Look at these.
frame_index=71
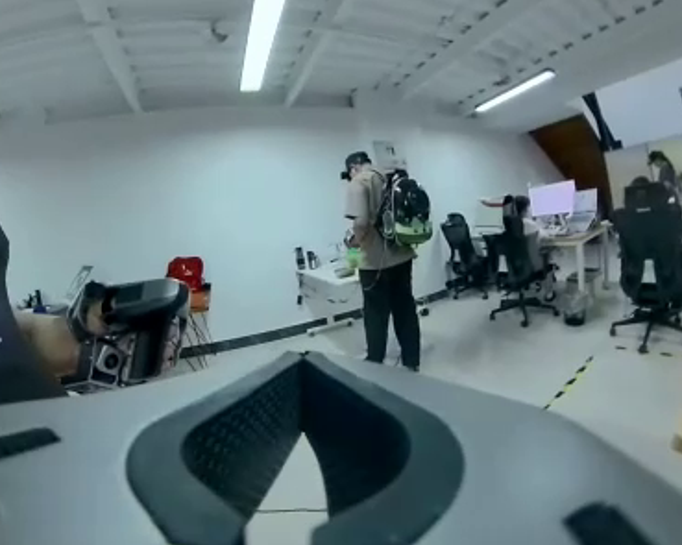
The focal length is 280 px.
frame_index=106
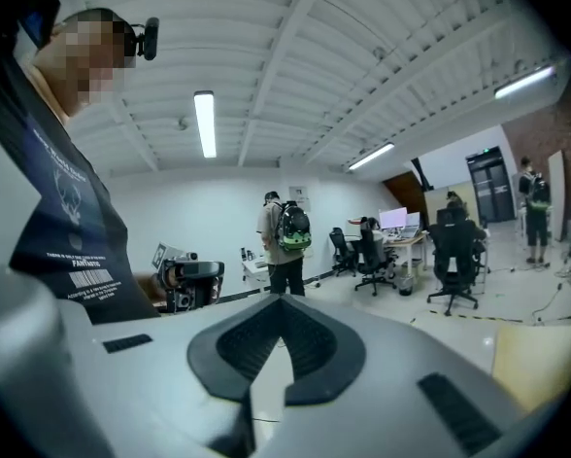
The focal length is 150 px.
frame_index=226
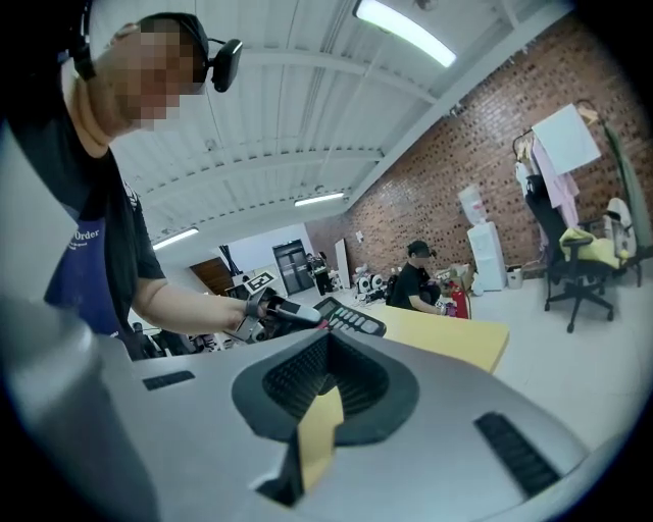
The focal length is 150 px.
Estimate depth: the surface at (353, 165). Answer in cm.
311 cm
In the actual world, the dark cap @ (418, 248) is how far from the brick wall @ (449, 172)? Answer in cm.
147 cm
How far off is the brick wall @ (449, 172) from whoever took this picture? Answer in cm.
177 cm
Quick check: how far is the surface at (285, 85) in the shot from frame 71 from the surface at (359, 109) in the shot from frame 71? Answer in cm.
102 cm
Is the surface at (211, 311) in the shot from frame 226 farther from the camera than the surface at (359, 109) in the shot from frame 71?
no
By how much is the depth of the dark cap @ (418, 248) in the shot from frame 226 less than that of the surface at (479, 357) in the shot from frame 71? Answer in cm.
73 cm
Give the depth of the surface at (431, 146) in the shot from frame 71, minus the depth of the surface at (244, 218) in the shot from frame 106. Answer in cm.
95 cm
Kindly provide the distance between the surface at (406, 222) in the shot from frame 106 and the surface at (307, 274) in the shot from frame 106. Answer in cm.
229 cm
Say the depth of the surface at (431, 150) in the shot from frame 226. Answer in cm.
188 cm
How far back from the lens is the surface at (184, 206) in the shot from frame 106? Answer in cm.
240 cm
